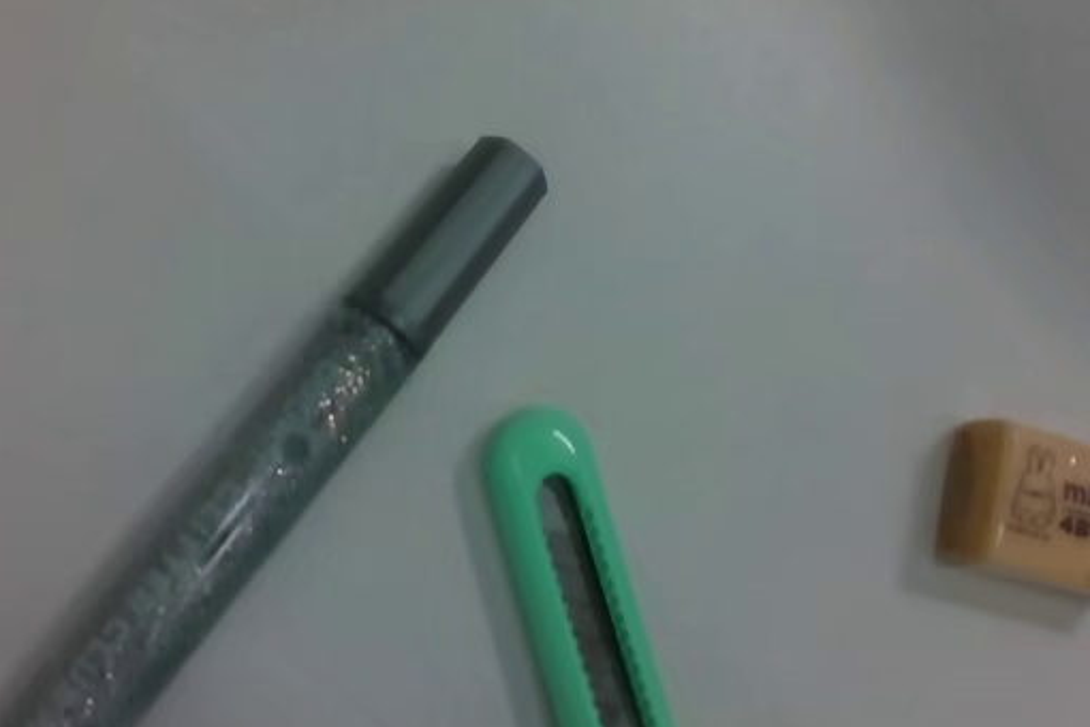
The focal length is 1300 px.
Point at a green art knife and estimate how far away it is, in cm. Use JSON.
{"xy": [605, 642], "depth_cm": 19.0}
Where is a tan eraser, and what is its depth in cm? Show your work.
Position in the image: (1018, 509)
Edge pixels: (1007, 577), (1037, 428)
Apparent span = √((1037 − 1007)² + (577 − 428)²) = 152 px
True span ≈ 2.4 cm
Depth = focal length × true span ÷ apparent span = 1300 × 2.4 ÷ 152 = 20.5 cm
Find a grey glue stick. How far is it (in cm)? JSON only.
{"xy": [259, 516], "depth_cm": 17.0}
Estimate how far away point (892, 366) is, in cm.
21.1
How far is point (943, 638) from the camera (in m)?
0.208
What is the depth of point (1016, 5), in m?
0.223
